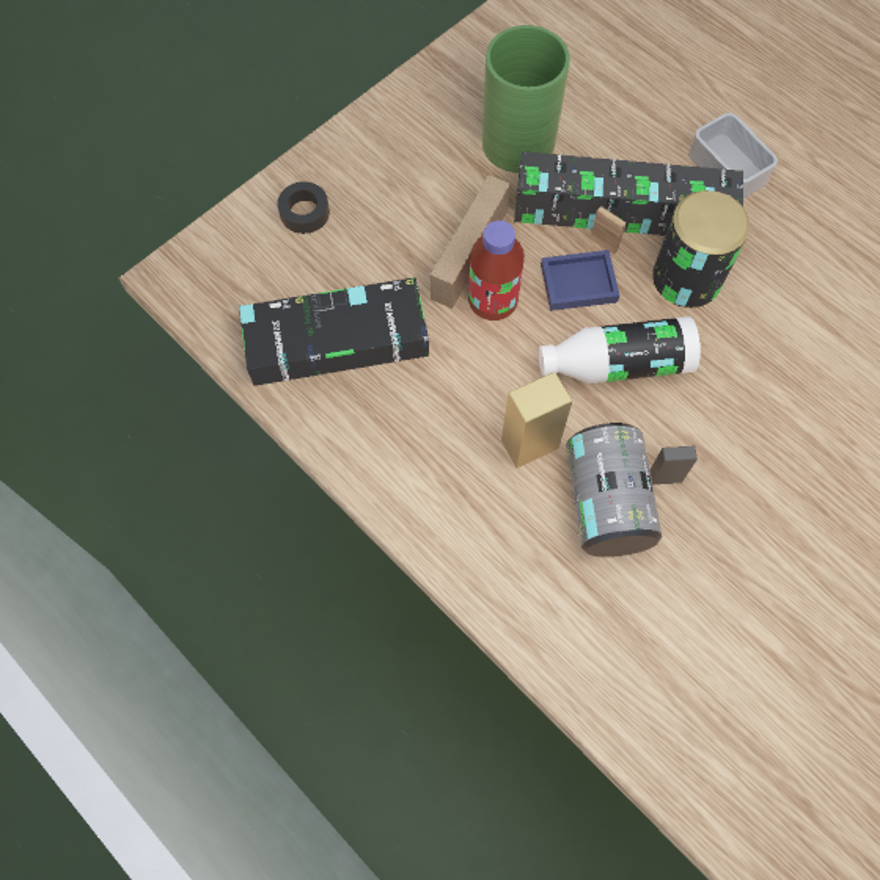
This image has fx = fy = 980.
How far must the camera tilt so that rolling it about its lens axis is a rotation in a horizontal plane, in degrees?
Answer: About 22 degrees
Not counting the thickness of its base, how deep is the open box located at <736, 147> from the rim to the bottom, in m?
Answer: About 0.031 meters
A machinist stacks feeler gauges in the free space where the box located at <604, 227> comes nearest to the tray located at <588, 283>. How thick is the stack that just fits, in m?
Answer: About 0.007 meters
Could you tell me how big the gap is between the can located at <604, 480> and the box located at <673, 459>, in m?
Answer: About 0.009 meters
